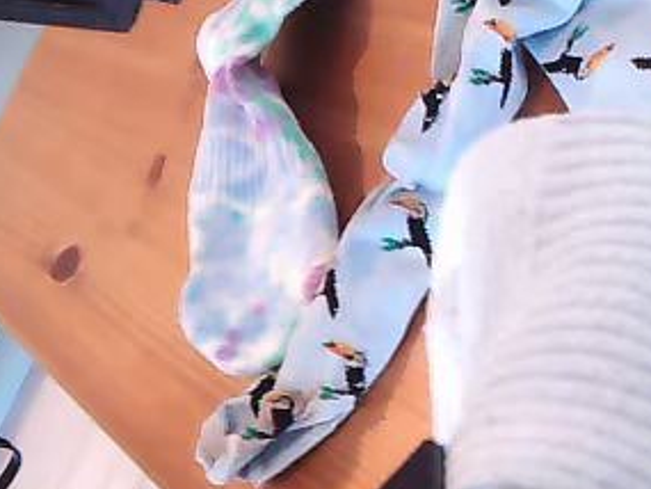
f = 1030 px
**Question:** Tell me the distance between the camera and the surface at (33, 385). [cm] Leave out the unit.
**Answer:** 213.5

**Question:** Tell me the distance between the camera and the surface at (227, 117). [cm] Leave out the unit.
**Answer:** 45.3

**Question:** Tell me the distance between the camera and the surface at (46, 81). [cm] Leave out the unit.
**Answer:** 72.8

